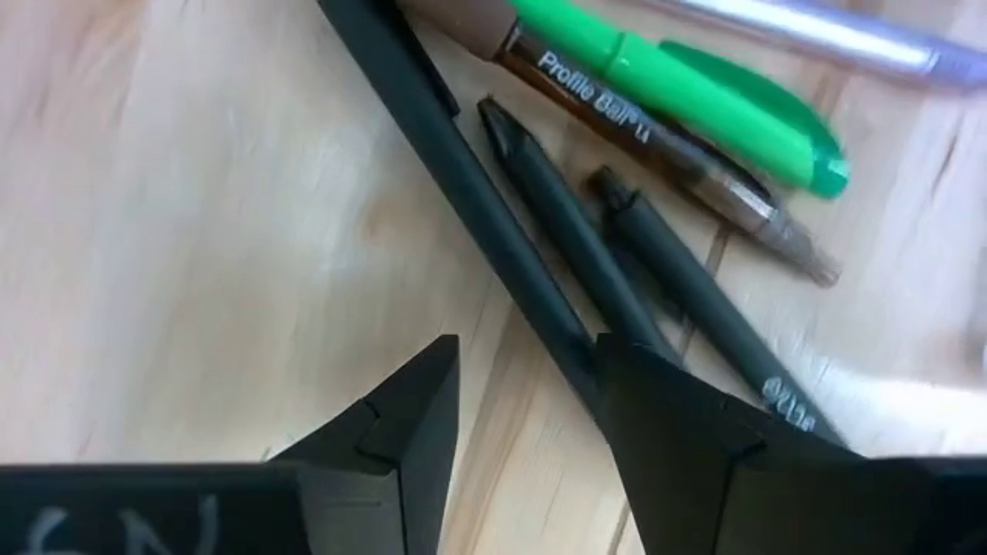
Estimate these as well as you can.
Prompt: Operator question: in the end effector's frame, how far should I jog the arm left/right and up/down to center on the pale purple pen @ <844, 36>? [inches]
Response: The alignment correction needed for the pale purple pen @ <844, 36> in the gripper's frame is 2.8 inches right and 2.6 inches up.

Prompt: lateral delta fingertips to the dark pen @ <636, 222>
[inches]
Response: Roughly 0.8 inches right for the dark pen @ <636, 222>.

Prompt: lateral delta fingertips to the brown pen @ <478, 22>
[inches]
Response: Roughly 0.5 inches left for the brown pen @ <478, 22>.

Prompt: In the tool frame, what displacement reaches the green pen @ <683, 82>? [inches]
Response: In the end effector's frame, the offset from the fingertips to the green pen @ <683, 82> is 1.2 inches right, 2.2 inches up and 0.7 inches forward.

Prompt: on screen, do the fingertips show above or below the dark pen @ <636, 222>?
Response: The fingertips appear below the dark pen @ <636, 222> in the image.

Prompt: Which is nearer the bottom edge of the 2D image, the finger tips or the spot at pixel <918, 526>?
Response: The spot at pixel <918, 526> is nearer the bottom of the 2D image than the finger tips.

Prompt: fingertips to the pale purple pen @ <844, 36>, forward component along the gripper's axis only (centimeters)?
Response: Approximately 3.1 centimeters.

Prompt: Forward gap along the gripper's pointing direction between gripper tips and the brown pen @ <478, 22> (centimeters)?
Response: 1.3 centimeters forward.

